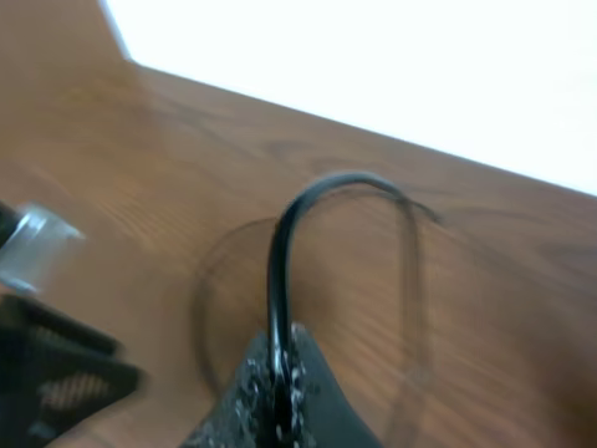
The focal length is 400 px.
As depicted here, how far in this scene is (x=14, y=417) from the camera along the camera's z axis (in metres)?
0.19

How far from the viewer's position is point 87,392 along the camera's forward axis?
218 mm

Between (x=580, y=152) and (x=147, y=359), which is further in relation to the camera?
(x=580, y=152)

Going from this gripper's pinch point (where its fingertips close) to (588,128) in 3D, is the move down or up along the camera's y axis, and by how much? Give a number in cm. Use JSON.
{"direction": "up", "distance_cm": 14.0}

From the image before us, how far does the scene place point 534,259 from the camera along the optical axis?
1.506 feet

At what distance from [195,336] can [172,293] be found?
0.236 ft

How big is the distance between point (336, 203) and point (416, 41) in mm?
227

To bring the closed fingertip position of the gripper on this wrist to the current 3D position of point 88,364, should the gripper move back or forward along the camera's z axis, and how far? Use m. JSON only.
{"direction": "forward", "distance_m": 0.119}

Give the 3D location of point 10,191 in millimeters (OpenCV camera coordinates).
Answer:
(-514, -59, 682)

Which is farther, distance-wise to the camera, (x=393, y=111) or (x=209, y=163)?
(x=209, y=163)

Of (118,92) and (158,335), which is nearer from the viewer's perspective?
(158,335)

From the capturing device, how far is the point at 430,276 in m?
0.46

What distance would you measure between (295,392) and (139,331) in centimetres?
45.6

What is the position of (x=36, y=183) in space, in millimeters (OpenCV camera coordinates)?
(-466, -72, 684)

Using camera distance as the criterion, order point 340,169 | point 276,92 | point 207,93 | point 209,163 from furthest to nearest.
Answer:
point 207,93 > point 276,92 > point 209,163 > point 340,169

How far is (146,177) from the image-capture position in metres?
0.65

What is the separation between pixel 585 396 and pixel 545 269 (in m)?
0.13

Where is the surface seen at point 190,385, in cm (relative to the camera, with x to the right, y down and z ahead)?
(-11.4, 17.0, 41.9)

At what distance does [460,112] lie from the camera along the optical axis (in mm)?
540

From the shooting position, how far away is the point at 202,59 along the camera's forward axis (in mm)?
776

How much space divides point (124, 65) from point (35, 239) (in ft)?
2.84

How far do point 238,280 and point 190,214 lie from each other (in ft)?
0.47

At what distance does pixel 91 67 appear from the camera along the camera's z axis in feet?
2.85

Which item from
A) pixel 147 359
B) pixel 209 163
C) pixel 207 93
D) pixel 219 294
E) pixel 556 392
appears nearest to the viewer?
pixel 556 392

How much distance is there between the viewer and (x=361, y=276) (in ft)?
1.56

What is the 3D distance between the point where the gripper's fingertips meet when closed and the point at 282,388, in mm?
29

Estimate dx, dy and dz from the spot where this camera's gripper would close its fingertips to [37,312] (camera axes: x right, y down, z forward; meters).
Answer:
(-0.160, 0.023, 0.151)
